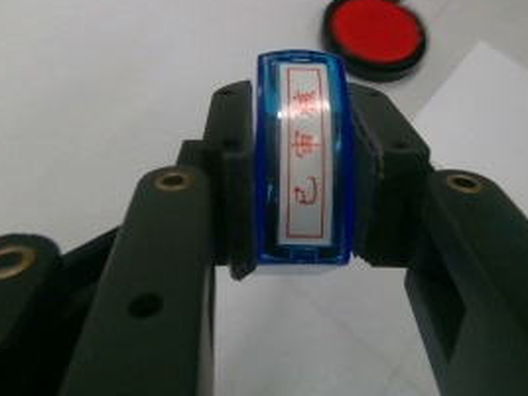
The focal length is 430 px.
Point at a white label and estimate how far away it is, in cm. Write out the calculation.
Pixel: (304, 213)
Endpoints: (305, 66), (305, 245)
Size in pixels = 245 - 66 = 179 px
Actual size ≈ 4.5 cm
Depth = focal length · actual size / size in pixels = 430 · 4.5 / 179 = 10.8 cm
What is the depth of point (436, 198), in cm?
7.7
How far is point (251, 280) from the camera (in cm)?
20.4
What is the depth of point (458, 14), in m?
0.30
